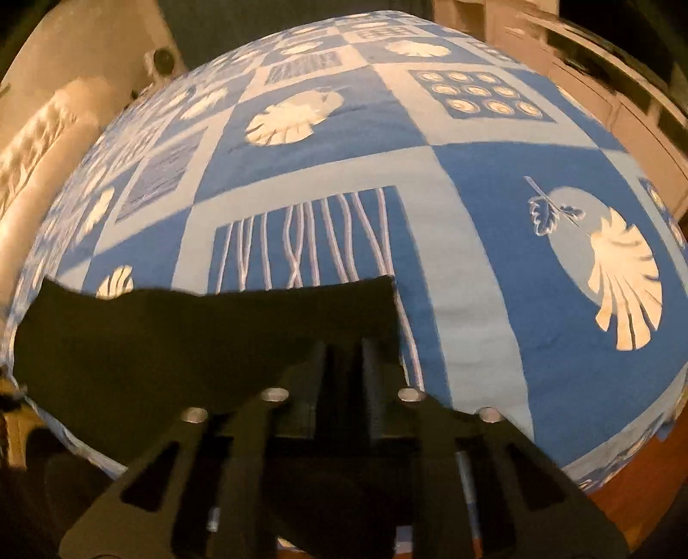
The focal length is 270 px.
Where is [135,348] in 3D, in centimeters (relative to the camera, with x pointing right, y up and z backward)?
(-14.3, -4.8, -13.5)

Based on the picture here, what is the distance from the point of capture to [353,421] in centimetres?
9.5

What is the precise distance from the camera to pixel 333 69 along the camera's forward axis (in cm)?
31.6

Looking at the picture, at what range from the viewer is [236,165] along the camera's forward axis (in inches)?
8.77

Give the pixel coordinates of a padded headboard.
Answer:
(39,142)

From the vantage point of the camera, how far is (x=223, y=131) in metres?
0.279

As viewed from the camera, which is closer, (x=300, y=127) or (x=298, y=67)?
(x=300, y=127)

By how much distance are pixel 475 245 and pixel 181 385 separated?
187mm

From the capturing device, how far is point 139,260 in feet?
0.647

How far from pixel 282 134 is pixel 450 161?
163 millimetres

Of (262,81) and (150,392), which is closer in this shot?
(150,392)

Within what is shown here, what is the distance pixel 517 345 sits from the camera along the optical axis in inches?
4.27

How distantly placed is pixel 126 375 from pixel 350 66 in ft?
1.514

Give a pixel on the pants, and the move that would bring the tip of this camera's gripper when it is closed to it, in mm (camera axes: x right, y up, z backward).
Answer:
(164, 336), offset (-115, 0, -7)

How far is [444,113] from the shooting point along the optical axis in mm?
201

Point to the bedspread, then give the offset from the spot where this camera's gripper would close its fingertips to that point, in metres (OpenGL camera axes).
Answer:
(473, 258), offset (0.072, 0.047, -0.006)

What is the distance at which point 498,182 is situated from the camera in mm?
156

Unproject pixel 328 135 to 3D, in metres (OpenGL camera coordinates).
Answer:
(-0.013, 0.127, -0.212)

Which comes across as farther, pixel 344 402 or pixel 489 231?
pixel 489 231

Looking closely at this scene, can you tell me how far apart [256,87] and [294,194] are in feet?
1.103
